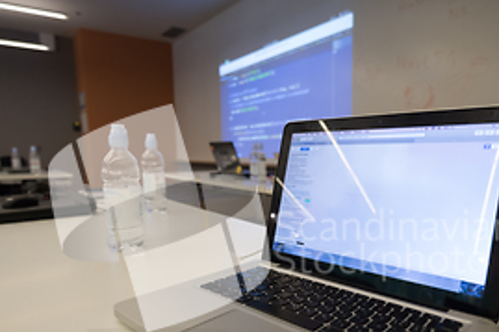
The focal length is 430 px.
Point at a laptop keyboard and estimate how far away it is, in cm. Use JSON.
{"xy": [344, 316], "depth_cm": 41.4}
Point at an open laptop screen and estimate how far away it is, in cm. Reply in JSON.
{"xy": [399, 203], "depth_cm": 47.4}
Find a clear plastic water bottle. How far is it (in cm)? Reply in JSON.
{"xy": [123, 193], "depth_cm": 74.2}
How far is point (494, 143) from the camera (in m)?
0.42
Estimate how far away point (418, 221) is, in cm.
45.8
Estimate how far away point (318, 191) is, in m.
0.54
